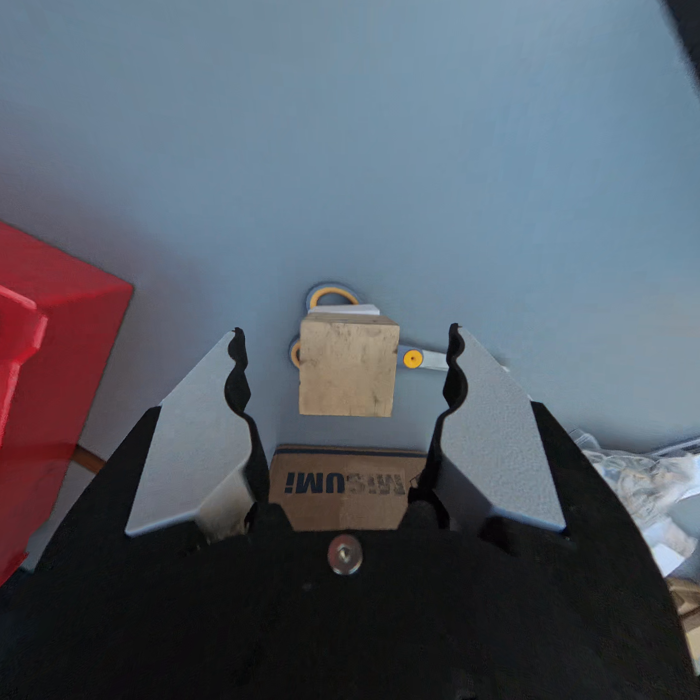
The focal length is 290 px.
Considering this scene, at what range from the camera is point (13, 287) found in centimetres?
14.2

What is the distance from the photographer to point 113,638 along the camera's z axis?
4.1cm

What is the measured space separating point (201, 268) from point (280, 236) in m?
0.069

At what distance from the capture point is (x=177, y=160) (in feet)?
0.696

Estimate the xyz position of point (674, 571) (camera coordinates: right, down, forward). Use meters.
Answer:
(0.437, 0.298, 0.396)

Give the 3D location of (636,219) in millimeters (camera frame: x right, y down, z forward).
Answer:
(241, -110, 248)

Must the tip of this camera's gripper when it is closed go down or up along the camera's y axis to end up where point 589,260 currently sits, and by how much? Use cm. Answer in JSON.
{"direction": "up", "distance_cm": 6.5}

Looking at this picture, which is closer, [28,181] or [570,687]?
[570,687]

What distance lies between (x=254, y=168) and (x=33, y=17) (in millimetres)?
151

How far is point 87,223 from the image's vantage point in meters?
0.220

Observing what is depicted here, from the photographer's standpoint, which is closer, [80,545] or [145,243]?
[80,545]

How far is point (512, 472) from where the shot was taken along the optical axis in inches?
2.67

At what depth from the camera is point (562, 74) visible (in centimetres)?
21.3

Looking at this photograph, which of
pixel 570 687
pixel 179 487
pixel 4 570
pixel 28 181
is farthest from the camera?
pixel 4 570

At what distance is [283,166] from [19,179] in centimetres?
18.6

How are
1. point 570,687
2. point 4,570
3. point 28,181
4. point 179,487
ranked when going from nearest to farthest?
point 570,687
point 179,487
point 28,181
point 4,570

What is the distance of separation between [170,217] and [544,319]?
327 mm

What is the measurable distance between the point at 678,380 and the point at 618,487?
12.9 cm

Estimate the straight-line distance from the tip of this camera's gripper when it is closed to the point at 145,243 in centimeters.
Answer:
18.6

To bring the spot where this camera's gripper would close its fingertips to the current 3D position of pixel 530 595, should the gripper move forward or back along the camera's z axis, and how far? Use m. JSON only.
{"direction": "back", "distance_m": 0.108}

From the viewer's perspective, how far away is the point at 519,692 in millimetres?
37

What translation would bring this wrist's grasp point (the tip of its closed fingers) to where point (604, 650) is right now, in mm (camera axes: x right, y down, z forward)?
(38, 57, -111)

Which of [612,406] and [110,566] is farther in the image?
[612,406]

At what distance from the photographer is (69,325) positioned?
174 mm

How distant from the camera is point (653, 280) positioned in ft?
0.870

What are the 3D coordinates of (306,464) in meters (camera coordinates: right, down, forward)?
(-0.040, 0.105, 0.268)

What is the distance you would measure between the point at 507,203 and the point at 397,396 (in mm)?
188
